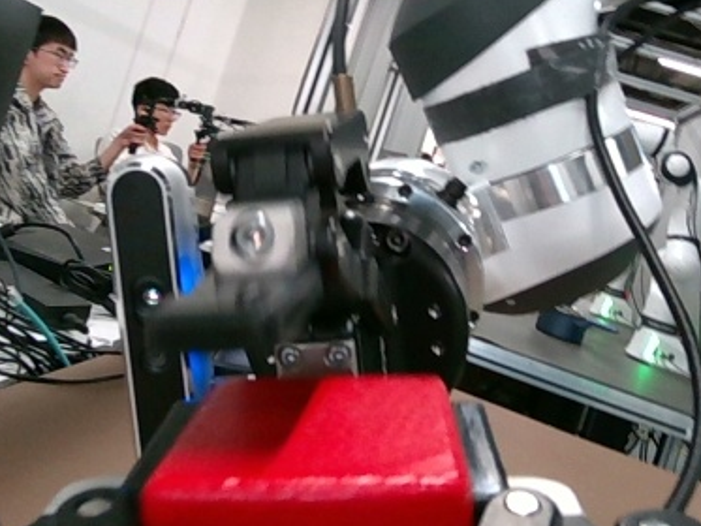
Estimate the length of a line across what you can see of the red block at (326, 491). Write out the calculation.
Actual size: about 4.7 cm
Endpoints: (143, 491), (470, 491)
Size in the image = 470 - 143 = 327 px
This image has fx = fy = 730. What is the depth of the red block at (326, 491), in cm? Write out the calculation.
Distance from the camera = focal length * actual size / size in the image = 730 * 4.7 / 327 = 10.5 cm
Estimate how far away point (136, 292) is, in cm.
23.6
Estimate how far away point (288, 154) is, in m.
0.154
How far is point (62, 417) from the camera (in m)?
0.730
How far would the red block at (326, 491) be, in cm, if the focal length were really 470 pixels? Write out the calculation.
Distance from the camera = focal length * actual size / size in the image = 470 * 4.7 / 327 = 6.8 cm
